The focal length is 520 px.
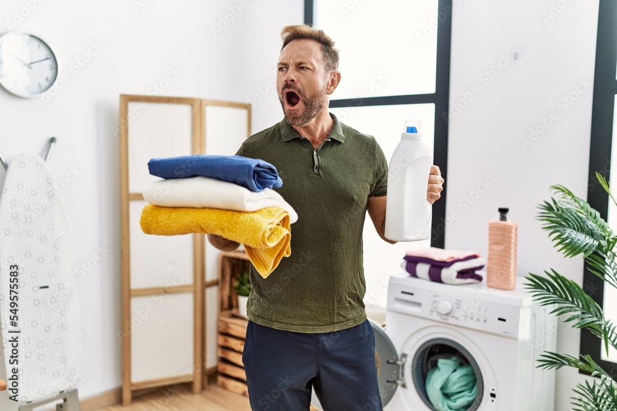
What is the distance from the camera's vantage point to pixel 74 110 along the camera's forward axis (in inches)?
102

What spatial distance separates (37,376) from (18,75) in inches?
53.8

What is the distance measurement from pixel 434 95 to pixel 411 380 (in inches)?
53.7

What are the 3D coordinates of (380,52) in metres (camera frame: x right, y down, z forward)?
(0.39, -0.84, 2.86)

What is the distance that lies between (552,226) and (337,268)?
0.78 metres

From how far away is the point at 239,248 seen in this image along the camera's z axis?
3084 mm

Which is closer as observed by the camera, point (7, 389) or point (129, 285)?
point (7, 389)

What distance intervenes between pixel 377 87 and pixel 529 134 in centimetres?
89

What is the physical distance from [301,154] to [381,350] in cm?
118

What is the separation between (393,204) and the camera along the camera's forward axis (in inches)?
54.2

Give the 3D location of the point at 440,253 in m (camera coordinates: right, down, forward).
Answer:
(0.57, 0.21, 2.26)

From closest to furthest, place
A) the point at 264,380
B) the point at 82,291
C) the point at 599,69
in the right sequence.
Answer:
1. the point at 264,380
2. the point at 599,69
3. the point at 82,291

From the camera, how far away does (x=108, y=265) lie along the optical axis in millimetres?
2793

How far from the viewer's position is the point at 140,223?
3.84 feet

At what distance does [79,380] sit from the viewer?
2.47 metres

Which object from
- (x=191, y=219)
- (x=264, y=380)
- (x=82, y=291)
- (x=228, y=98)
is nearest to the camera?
(x=191, y=219)

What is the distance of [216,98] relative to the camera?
322 centimetres

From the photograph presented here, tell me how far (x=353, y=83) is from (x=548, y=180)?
1216mm

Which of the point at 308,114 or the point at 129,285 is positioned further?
the point at 129,285

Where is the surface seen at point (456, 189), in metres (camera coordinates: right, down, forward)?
(0.72, -0.08, 2.51)

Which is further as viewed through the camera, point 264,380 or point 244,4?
point 244,4

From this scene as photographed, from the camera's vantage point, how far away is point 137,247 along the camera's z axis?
2764 mm

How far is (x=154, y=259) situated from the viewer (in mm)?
2809
